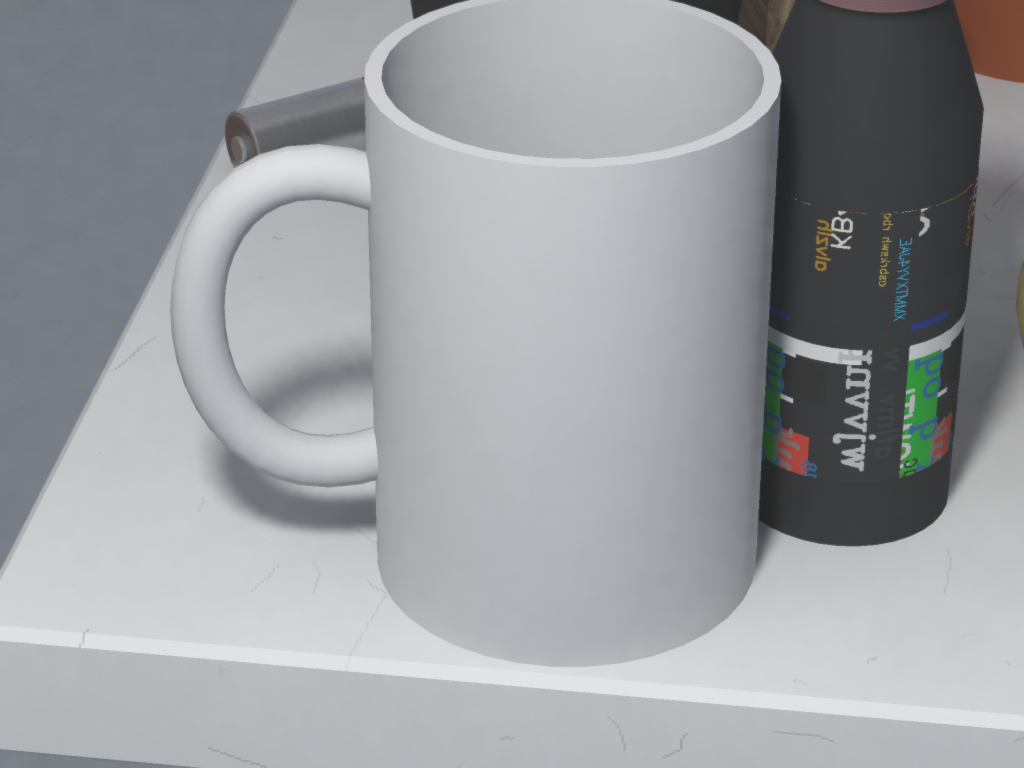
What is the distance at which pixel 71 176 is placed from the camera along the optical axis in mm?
2535

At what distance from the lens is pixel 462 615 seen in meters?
0.545

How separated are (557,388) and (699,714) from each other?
2.77 inches

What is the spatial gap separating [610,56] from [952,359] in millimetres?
88

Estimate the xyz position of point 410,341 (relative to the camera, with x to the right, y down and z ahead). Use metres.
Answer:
(-0.018, -0.008, 0.524)

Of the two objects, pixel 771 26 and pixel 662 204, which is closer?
pixel 662 204

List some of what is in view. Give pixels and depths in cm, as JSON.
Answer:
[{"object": "mug", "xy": [538, 321], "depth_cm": 50.7}]

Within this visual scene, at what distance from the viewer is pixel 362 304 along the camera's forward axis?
66.0 cm

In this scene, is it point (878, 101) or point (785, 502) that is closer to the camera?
point (878, 101)

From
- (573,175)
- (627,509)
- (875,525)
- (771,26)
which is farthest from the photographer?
(771,26)

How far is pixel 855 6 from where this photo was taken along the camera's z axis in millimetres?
527

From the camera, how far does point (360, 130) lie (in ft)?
2.336

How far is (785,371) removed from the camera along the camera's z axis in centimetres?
56.4

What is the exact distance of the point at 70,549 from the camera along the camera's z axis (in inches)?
22.72

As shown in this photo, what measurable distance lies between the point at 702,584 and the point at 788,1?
20.4 cm

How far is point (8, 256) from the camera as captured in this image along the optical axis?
2412 millimetres

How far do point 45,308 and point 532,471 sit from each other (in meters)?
1.855

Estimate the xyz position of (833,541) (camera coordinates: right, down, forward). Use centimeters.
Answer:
(6.3, 3.1, 57.8)
